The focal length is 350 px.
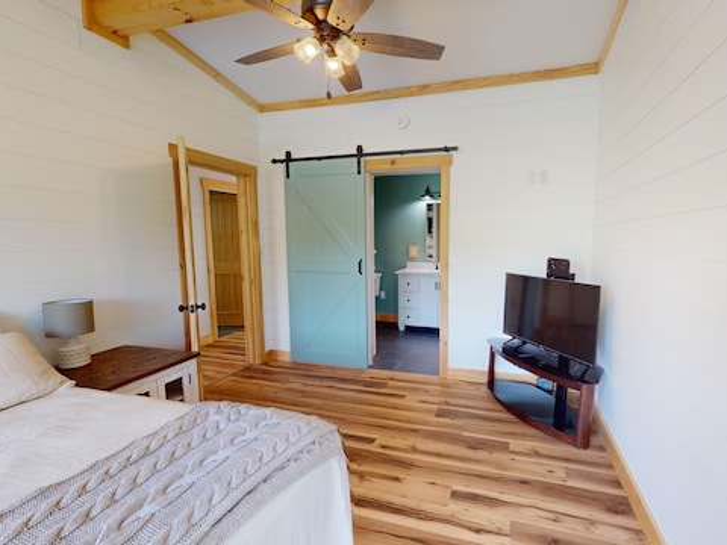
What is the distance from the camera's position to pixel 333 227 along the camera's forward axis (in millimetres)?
3890

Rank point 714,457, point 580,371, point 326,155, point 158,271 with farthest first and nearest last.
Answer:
point 326,155 > point 158,271 > point 580,371 > point 714,457

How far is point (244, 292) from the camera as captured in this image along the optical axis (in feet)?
13.6

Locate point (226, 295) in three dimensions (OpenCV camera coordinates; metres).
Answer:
(-2.13, 0.37, 6.01)

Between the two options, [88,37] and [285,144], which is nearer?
[88,37]

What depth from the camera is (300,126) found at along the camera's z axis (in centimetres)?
396

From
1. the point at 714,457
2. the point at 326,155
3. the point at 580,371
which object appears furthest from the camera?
the point at 326,155

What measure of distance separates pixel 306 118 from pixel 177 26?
132cm

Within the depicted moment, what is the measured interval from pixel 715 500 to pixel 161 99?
410cm

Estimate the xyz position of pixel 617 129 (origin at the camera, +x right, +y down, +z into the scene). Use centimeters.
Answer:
(179, -101, 223)

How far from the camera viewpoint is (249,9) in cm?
243

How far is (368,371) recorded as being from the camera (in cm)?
380

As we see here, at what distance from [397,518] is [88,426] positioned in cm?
144

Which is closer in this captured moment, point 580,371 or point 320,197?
point 580,371

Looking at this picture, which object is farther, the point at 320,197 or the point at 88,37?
the point at 320,197

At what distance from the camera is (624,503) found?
1.71 meters

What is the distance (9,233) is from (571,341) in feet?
11.6

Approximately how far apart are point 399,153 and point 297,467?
9.76 feet

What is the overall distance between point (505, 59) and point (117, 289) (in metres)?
3.56

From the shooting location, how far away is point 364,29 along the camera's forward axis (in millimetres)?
2719

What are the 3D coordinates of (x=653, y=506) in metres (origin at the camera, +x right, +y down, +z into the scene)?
(1.40, 1.12, 1.50)

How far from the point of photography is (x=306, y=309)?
4.14 meters

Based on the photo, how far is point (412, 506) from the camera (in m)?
1.86
